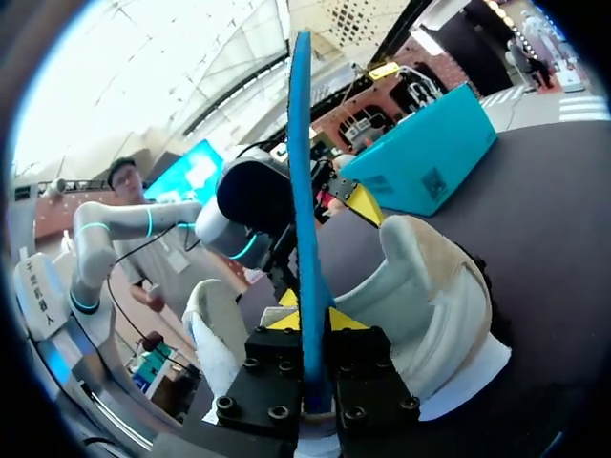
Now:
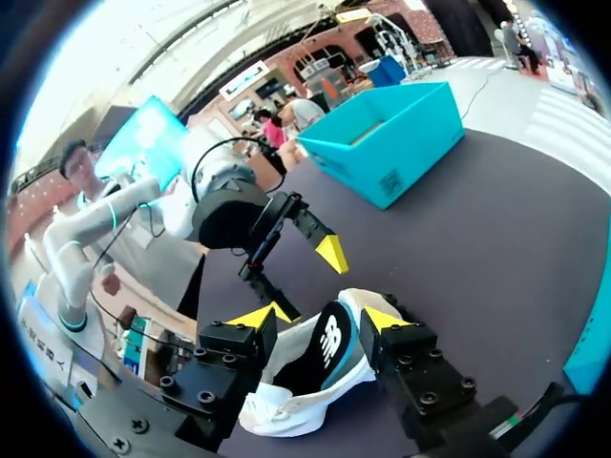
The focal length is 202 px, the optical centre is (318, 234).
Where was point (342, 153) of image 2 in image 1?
[378, 156]
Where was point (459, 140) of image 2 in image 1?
[494, 142]
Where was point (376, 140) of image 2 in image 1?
[410, 136]
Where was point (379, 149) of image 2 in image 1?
[414, 145]
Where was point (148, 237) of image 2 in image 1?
[183, 262]
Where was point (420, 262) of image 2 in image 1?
[480, 252]
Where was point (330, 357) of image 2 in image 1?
moved
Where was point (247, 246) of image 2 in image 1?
[266, 227]
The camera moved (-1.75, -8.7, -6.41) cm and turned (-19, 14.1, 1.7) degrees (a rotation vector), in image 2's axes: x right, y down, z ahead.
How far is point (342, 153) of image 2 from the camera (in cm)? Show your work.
Match in image 1: (378, 156)
Lens distortion: too large to triangulate
Estimated depth ≈ 32.5 cm
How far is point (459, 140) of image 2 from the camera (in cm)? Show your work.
Match in image 1: (494, 142)
Lens distortion: too large to triangulate
Estimated depth ≈ 34.6 cm
